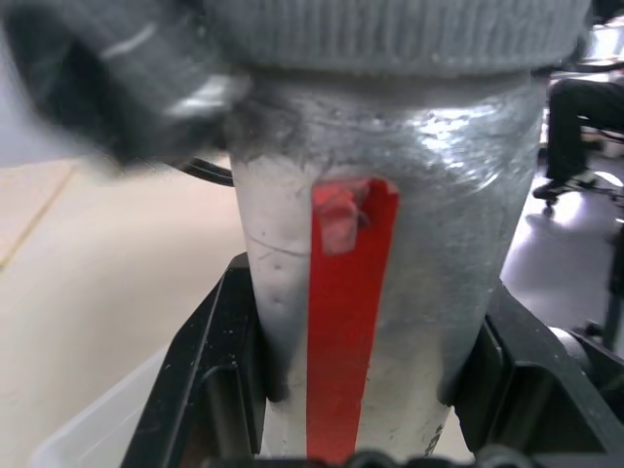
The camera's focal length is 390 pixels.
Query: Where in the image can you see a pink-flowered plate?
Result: I can't answer that: there isn't a pink-flowered plate in the photo.
